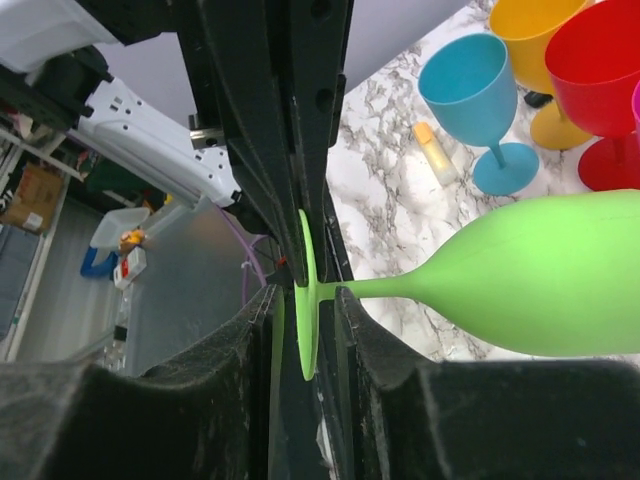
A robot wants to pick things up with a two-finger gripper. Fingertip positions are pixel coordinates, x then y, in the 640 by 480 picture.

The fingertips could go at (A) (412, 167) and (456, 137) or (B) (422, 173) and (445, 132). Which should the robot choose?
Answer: A

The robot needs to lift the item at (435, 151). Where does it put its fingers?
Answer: [[419, 160], [448, 142]]

